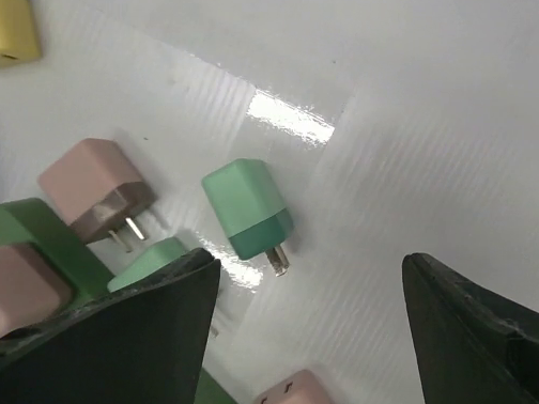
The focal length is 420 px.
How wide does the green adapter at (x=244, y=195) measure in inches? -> 1.3
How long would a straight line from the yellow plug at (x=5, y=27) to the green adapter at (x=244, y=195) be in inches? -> 6.2
